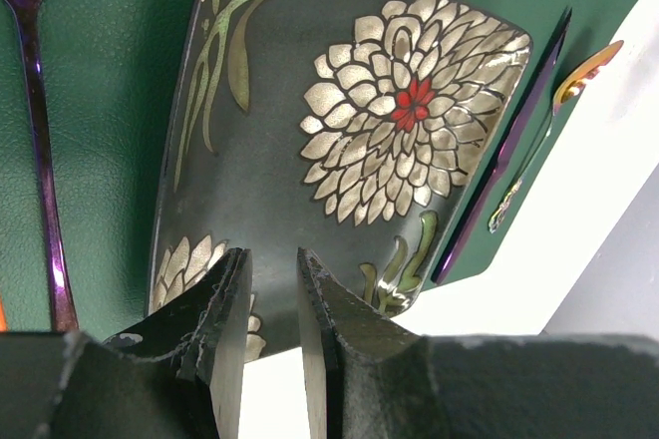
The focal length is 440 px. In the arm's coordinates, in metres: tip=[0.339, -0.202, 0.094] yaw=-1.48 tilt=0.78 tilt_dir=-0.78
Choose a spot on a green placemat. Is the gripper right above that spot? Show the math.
Green placemat: at (114, 20)
Spot straight below the gripper: (215, 216)
Error right in the image ≈ -0.030 m
Error up in the image ≈ 0.075 m
Image right, in the arm's axes = (cos(yaw), sin(yaw)) = (cos(-1.48), sin(-1.48)) = (0.091, -0.996)
Image up, in the arm's axes = (-sin(yaw), cos(yaw)) = (0.996, 0.091)
Move = error right * image right + error up * image up = -0.030 * (0.091, -0.996) + 0.075 * (0.996, 0.091) = (0.072, 0.037) m
Target = tip + move = (0.339, -0.202) + (0.072, 0.037) = (0.411, -0.165) m
Length of the move = sqrt(0.072^2 + 0.037^2) = 0.081 m
Lined up (within 0.02 m)? 0.081 >= 0.02, so no
